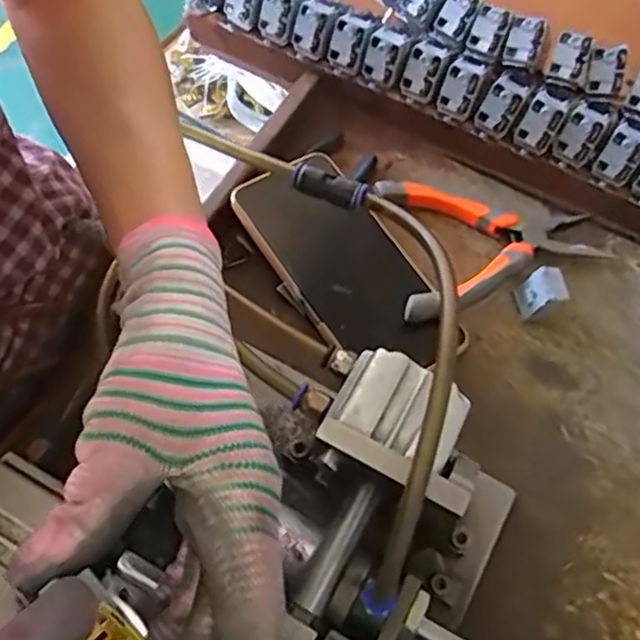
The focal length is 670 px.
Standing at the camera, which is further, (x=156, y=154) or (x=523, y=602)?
(x=523, y=602)

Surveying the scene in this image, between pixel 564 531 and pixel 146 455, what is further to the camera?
pixel 564 531

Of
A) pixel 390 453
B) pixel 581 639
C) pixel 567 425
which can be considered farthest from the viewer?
pixel 567 425

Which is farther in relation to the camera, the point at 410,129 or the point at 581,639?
the point at 410,129

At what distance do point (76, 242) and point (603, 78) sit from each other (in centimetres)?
35.5

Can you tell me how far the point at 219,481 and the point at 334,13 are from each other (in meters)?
0.359

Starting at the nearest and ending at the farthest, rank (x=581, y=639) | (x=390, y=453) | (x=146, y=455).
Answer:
(x=146, y=455), (x=390, y=453), (x=581, y=639)

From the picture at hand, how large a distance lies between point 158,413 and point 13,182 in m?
0.186

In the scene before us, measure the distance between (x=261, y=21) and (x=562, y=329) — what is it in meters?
0.297

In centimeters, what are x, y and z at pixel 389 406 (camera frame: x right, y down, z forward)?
(3.2, 3.9, 30.4)

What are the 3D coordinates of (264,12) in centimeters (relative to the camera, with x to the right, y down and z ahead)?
(-3.9, -21.7, 47.0)

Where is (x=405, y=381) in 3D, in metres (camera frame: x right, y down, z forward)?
(0.040, 0.028, 0.308)

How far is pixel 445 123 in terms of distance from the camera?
17.90 inches

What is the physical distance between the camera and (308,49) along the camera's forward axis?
469 millimetres

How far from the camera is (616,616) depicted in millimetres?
350

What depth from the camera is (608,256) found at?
0.441m

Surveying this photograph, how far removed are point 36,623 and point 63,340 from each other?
0.229 metres

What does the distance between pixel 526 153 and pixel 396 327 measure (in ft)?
0.498

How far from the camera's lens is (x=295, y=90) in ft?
1.553

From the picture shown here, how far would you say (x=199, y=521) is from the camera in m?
0.220

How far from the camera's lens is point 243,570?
208mm

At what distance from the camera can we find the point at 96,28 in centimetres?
32.0

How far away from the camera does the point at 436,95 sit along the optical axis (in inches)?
17.70
